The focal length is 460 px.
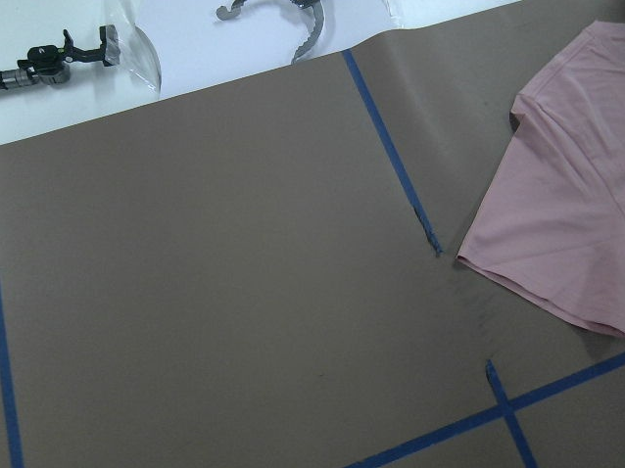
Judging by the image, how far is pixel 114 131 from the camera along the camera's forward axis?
0.48 m

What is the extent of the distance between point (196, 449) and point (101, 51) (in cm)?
49.4

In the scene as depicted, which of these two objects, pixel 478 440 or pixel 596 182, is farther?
pixel 596 182

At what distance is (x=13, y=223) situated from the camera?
0.44 meters

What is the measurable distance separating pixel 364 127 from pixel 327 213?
0.350 feet

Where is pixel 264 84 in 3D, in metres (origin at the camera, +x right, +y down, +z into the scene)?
(-0.053, -0.164, 0.500)

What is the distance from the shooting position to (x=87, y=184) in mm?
457

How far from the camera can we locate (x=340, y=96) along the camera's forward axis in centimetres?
49.8

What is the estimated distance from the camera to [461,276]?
0.44m

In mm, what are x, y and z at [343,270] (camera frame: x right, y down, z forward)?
(29, 35, 435)

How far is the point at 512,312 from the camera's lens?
1.399 feet

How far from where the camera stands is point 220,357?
0.41 m

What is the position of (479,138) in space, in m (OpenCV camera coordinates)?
(0.178, -0.102, 0.486)

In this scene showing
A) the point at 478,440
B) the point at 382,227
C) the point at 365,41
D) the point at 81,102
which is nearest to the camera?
the point at 478,440

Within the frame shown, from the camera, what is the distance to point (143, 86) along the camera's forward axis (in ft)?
2.00

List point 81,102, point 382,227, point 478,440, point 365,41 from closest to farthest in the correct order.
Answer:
point 478,440, point 382,227, point 365,41, point 81,102

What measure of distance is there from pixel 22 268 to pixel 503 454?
1.523 ft

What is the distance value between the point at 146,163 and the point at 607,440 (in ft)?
1.64

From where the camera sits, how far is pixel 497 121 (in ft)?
1.62

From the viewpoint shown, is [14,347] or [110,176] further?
[110,176]

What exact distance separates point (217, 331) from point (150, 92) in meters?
0.36

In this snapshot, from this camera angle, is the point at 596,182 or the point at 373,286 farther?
the point at 596,182

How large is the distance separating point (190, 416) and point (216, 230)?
0.17m
